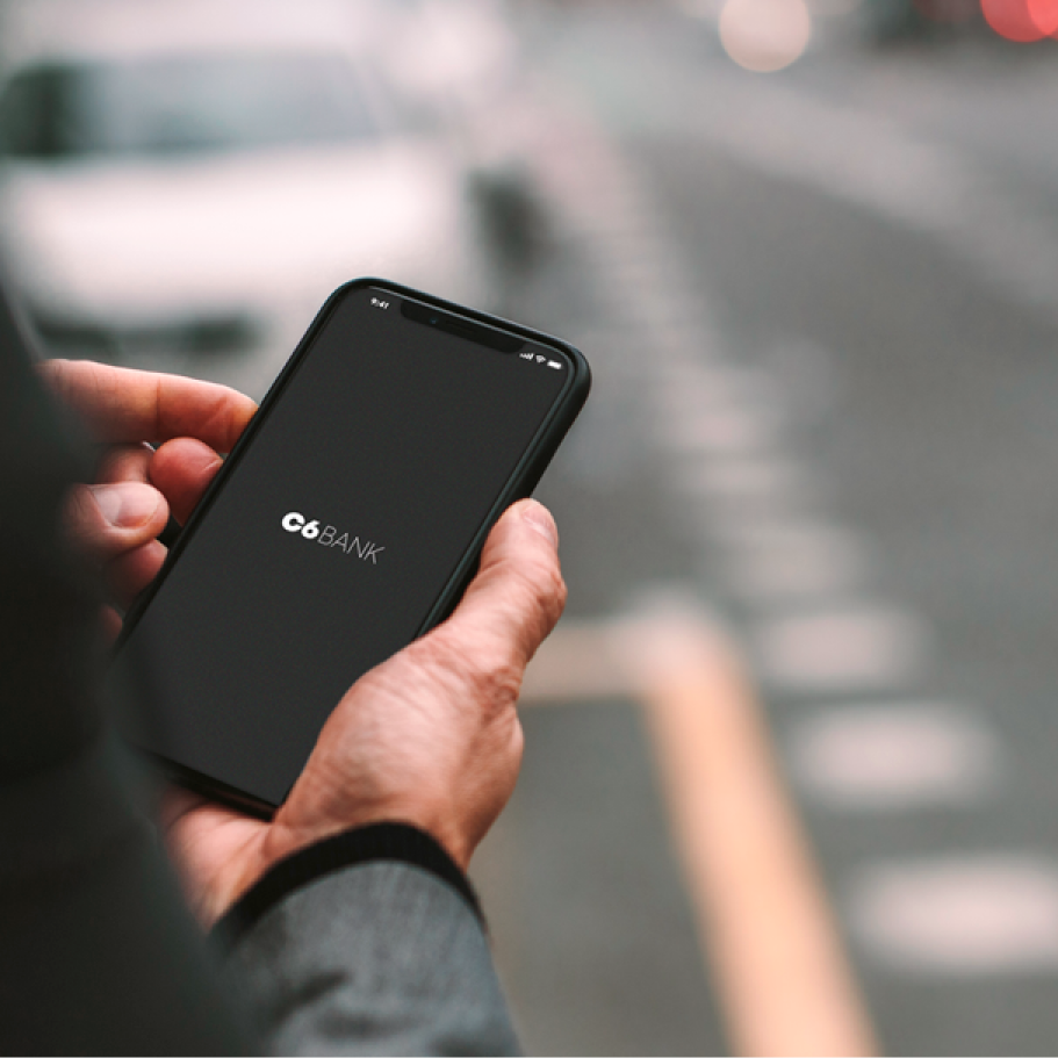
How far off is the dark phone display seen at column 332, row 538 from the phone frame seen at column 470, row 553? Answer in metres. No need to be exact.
Roughly 0.04 metres.
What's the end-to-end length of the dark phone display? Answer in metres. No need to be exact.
Around 0.14 metres, longest side.
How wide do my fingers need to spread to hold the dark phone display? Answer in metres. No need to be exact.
My estimate is 0.07 metres.
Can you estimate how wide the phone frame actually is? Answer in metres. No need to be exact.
About 0.08 metres.
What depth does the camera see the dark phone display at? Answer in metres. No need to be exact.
I'd estimate 0.73 metres.
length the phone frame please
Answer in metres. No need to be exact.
Approximately 0.16 metres.
